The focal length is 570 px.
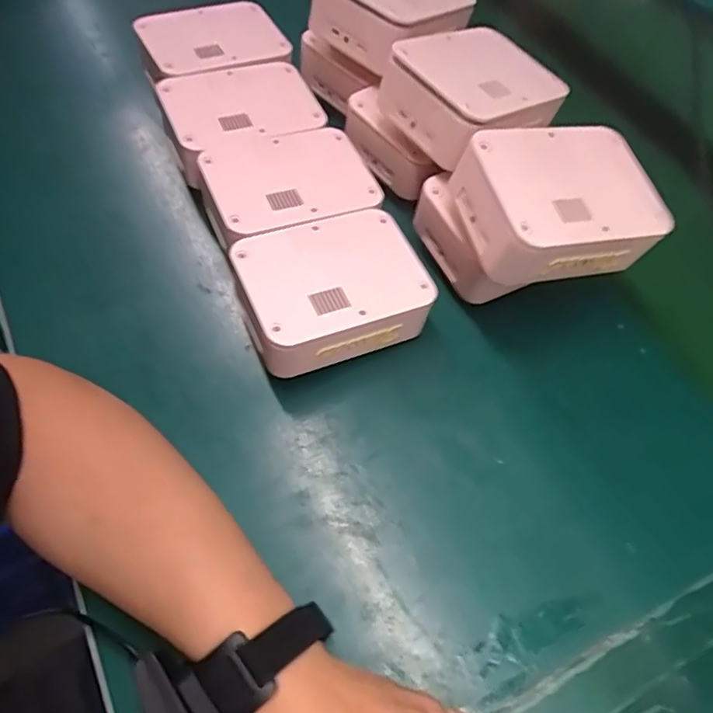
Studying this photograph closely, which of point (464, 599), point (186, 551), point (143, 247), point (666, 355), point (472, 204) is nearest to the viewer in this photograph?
point (186, 551)

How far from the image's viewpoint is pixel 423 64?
1.334 feet

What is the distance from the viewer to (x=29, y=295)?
54.26 inches

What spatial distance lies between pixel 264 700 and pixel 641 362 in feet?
1.126

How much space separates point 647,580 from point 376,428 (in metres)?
0.194

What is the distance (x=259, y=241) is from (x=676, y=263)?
33.6cm

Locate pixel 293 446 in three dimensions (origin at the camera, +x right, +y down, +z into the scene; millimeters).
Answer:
(-43, 62, 397)

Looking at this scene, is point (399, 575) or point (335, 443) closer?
point (399, 575)

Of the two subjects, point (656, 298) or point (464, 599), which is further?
point (656, 298)

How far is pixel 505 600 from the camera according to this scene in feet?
1.148

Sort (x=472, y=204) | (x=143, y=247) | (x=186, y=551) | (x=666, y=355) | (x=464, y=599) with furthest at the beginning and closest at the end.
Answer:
(x=143, y=247) > (x=666, y=355) > (x=472, y=204) > (x=464, y=599) > (x=186, y=551)

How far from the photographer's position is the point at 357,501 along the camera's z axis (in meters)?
0.378

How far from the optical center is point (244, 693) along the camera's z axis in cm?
27.2

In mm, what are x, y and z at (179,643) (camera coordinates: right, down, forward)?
(-87, 141, 282)

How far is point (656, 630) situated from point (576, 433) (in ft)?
0.422

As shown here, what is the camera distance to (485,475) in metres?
0.387

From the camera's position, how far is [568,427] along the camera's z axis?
408mm

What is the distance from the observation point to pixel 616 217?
0.377 metres

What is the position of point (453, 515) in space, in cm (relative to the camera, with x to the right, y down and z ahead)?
(6.4, 10.4, 37.3)

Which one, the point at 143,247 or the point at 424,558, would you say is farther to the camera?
the point at 143,247

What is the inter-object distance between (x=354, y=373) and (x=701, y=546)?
0.836 feet

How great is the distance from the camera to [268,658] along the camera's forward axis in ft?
0.920
